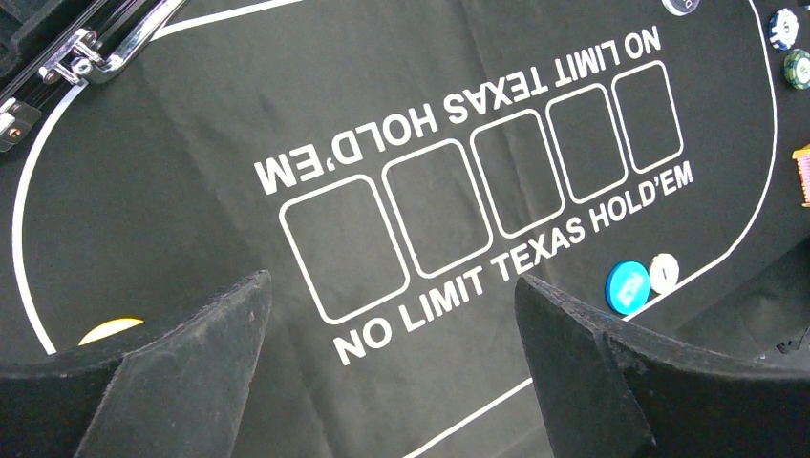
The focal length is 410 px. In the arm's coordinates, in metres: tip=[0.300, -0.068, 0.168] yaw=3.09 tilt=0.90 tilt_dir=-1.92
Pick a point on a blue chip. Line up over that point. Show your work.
Blue chip: pixel (628, 281)
Where the gripper would land: (317, 252)
Error right in the image ~ 0.288 m
Error up in the image ~ -0.033 m
Image right, in the arm's axes = (cos(yaw), sin(yaw)) = (cos(3.09), sin(3.09)) = (-0.999, 0.052)
Image up, in the arm's axes = (-sin(yaw), cos(yaw)) = (-0.052, -0.999)
Move = error right * image right + error up * image up = 0.288 * (-0.999, 0.052) + (-0.033) * (-0.052, -0.999) = (-0.286, 0.048) m
Target = tip + move = (0.300, -0.068) + (-0.286, 0.048) = (0.014, -0.020) m
Length of the move = sqrt((-0.286)**2 + 0.048**2) = 0.290 m
Lined up before moving (within 0.02 m)? 0.290 >= 0.02, so no
